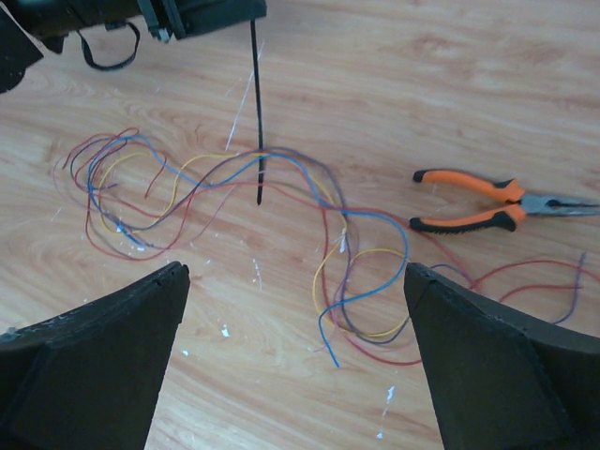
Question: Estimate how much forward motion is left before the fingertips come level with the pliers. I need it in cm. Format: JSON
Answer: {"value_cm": 13.9}

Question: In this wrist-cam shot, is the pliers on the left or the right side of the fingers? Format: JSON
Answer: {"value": "right"}

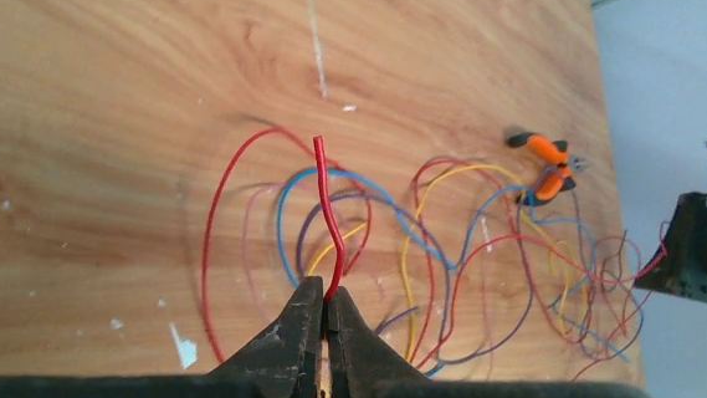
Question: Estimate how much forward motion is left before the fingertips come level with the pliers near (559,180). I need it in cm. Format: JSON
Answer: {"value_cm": 24.2}

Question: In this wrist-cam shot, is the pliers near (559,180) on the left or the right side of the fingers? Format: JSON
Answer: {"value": "right"}

